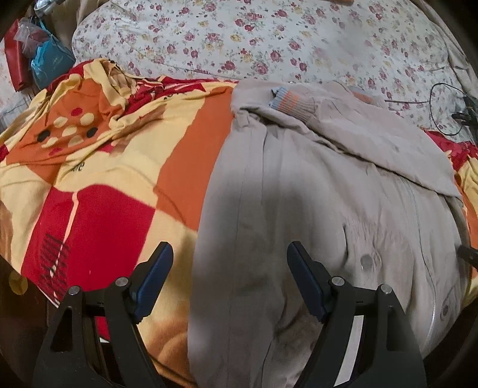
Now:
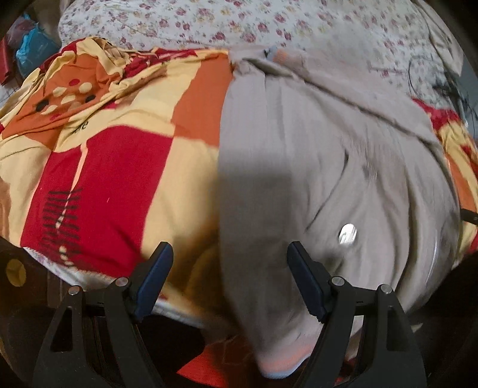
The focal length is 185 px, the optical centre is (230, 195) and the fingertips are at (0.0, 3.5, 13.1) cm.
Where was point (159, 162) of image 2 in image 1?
[139, 237]
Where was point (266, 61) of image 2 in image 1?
[271, 110]
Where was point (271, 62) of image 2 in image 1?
[276, 110]
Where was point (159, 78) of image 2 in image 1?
[155, 122]
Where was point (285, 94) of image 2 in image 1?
[287, 155]
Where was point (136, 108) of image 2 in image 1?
[125, 162]
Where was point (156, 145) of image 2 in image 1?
[138, 216]
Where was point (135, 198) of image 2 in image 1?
[116, 269]
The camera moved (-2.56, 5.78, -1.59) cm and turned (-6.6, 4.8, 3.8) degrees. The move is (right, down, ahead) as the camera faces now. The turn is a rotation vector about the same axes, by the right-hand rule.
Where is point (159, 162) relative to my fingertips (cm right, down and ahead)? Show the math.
Same point in image 1: (139, 237)
Lens distortion: too large to triangulate
Depth ≈ 16.2 cm
Right of the camera ≈ -6.6 cm
Down from the camera ≈ -3.1 cm
From the fingertips = (right, down, depth) − fingertips = (-6.6, -3.1, 16.2) − (0.0, 3.5, 13.1) = (-6.6, -6.6, 3.1) cm
Is that point where the fingertips would close? no
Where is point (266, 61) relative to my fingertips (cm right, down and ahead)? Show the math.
Same point in image 1: (271, 110)
Lens distortion: too large to triangulate
Depth ≈ 19.6 cm
Right of the camera ≈ 4.9 cm
Down from the camera ≈ -17.9 cm
From the fingertips = (right, down, depth) − fingertips = (4.9, -17.9, 19.6) − (0.0, 3.5, 13.1) = (4.9, -21.4, 6.5) cm
Is that point where the fingertips would close? no
